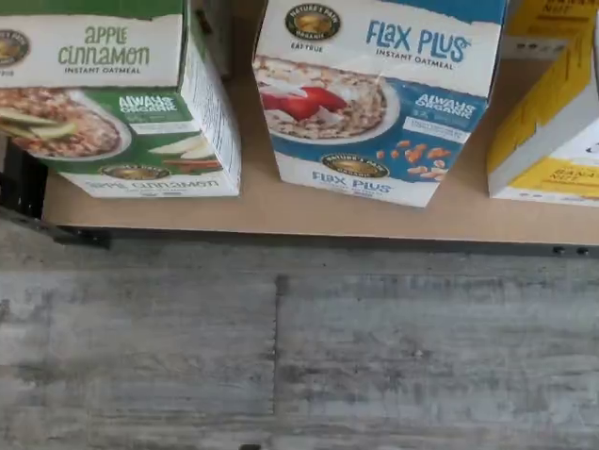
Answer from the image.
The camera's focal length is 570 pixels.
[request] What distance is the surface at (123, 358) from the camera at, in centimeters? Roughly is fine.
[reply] 56
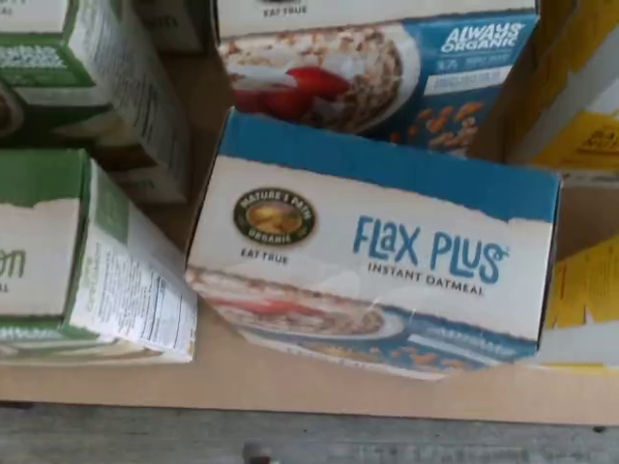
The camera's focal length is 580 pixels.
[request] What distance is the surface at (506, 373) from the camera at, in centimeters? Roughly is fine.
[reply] 39
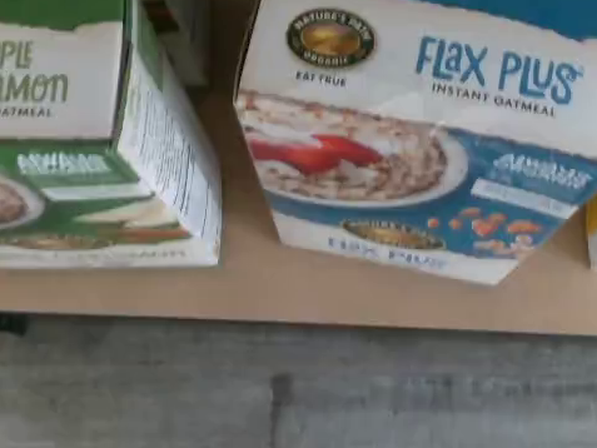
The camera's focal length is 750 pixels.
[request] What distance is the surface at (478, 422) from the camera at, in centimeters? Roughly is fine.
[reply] 49
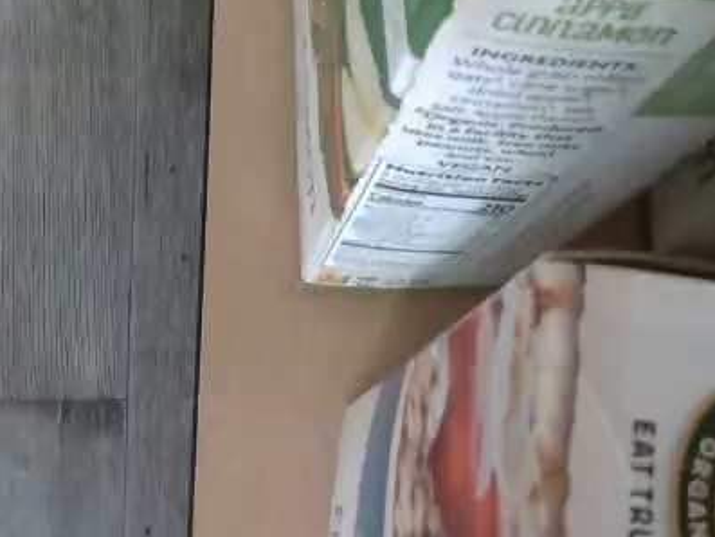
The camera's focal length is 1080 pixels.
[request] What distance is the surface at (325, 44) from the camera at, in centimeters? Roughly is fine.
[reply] 25
